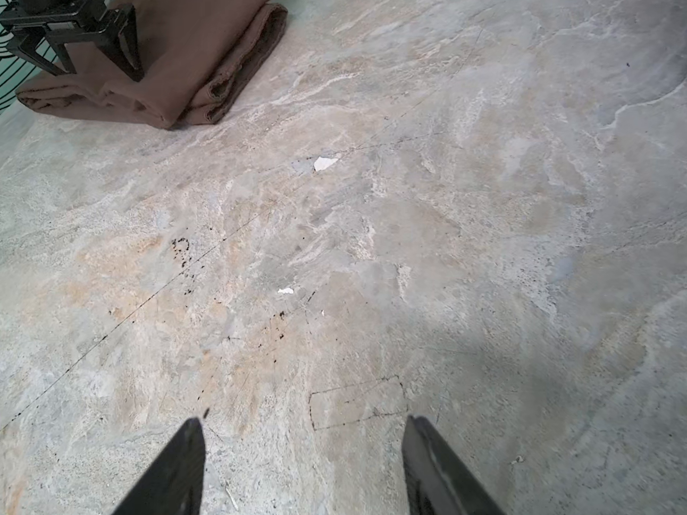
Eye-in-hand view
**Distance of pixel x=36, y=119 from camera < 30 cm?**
No.

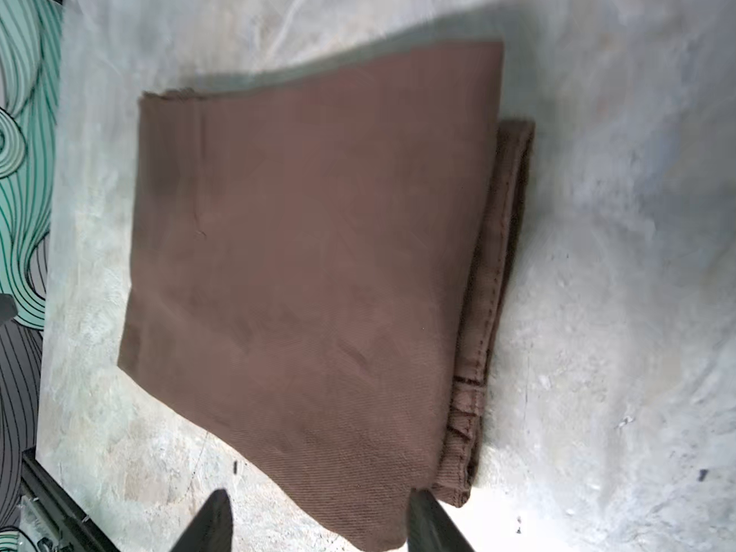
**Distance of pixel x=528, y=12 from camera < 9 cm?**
No.

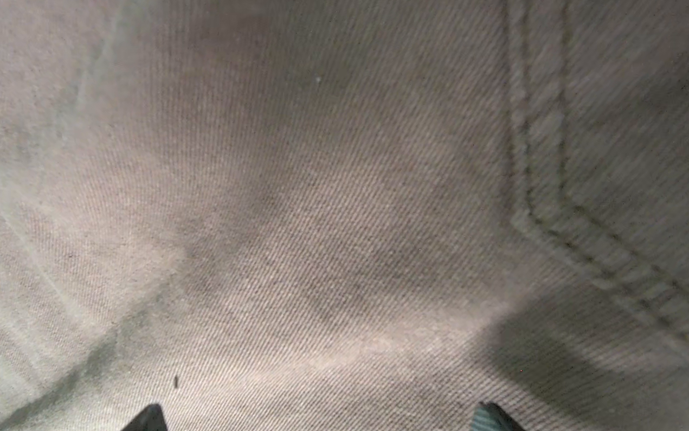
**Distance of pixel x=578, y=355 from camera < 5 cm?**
No.

